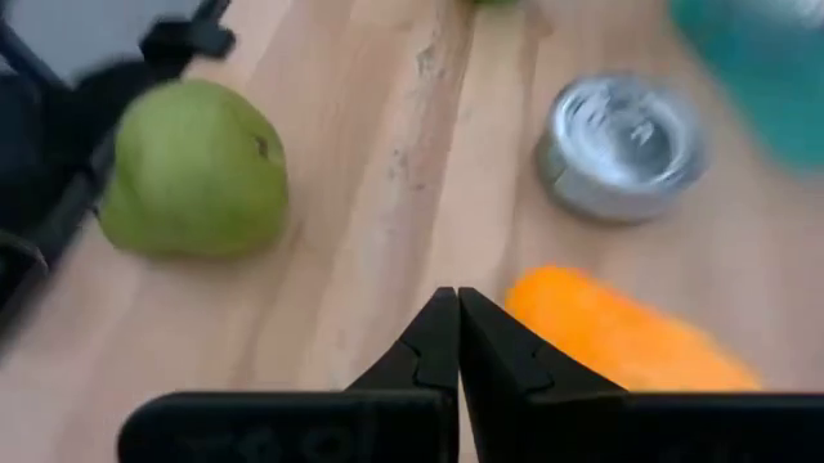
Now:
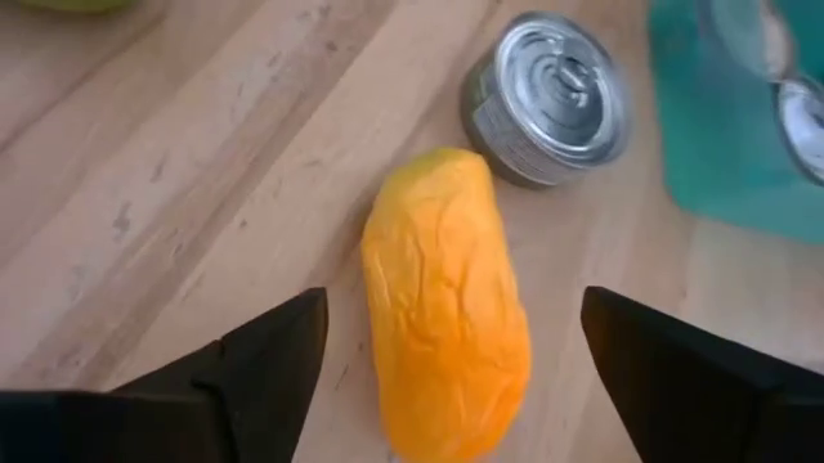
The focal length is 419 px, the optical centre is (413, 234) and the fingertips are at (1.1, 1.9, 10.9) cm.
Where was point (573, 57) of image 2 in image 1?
[621, 98]
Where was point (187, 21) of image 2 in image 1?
[318, 219]
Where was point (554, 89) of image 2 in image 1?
[616, 135]
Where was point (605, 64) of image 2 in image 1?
[653, 90]
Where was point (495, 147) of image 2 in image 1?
[586, 207]
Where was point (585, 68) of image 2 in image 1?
[636, 102]
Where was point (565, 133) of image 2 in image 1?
[644, 169]
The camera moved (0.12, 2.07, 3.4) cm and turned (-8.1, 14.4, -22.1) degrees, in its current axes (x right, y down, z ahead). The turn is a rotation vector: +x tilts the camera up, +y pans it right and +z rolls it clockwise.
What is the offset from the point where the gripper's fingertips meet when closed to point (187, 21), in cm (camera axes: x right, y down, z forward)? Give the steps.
Same point in image 1: (318, 219)
Lens distortion: small
Without the rotation = (318, 219) rotated by (8.1, -14.4, 22.1) degrees = (224, 95)
Shift in y = 95 - 21 = 74 px
Pixels from centre = 95 - 234 = -139 px
Depth = (focal length * move down - pixels from centre * move ahead) / shift = (419 * 2.07 - (-139) * 3.4) / 74 = (867.33 - (-472.6)) / 74 = 1339.93 / 74 = 18.1 cm
Right of the camera: about -9.9 cm
Down from the camera: about -9.4 cm
From the fingertips = (right, down, depth) - fingertips = (-9.9, -9.4, 18.1) - (1.1, 1.9, 10.9) = (-11.0, -11.3, 7.2) cm
Between the fingers? no
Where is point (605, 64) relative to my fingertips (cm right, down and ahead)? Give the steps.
Same point in image 1: (653, 90)
Lens distortion: small
Without the rotation = (653, 90) rotated by (8.1, -14.4, 22.1) degrees = (580, 119)
Shift in y = 119 - 64 = 55 px
Pixels from centre = 119 - 234 = -115 px
Depth = (focal length * move down - pixels from centre * move ahead) / shift = (419 * 2.07 - (-115) * 3.4) / 55 = (867.33 - (-391)) / 55 = 1258.33 / 55 = 22.9 cm
Right of the camera: about 10.6 cm
Down from the camera: about -9.4 cm
From the fingertips = (right, down, depth) - fingertips = (10.6, -9.4, 22.9) - (1.1, 1.9, 10.9) = (9.5, -11.3, 12.0) cm
Between the fingers? no
